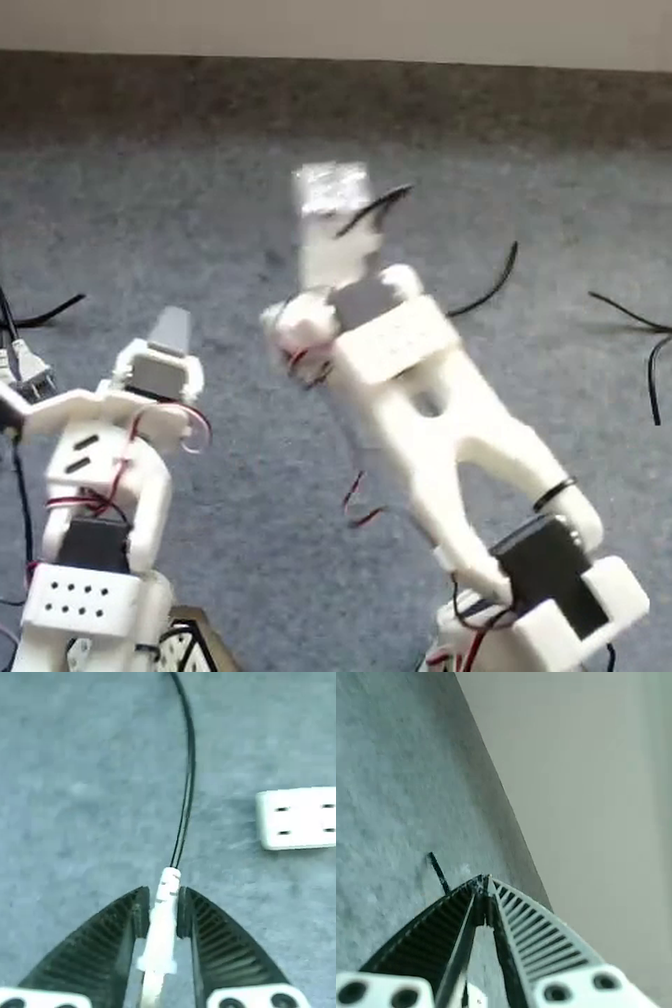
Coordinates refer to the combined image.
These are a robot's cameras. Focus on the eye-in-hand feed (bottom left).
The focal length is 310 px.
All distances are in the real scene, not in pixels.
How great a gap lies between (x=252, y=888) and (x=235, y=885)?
1.0cm

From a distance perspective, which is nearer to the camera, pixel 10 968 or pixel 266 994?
pixel 266 994

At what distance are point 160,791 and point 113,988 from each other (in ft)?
0.418

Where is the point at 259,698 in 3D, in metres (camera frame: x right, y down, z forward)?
(0.051, -0.079, 0.177)

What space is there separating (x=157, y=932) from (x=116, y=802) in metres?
0.101

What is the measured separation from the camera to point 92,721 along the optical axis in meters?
0.197

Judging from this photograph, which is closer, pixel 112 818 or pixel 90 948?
pixel 90 948

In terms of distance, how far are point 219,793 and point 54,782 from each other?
0.345 ft

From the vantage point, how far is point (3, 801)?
0.696 ft

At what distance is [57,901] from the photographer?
0.208m

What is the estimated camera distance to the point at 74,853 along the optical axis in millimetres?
204

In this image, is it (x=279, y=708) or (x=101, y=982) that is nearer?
(x=101, y=982)

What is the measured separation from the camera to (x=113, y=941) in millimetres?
98

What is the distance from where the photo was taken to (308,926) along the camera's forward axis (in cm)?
17.8

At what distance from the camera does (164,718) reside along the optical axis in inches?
7.41

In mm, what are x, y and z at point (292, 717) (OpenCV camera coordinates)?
(69, -68, 174)

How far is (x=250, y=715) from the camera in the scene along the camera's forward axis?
0.179 meters
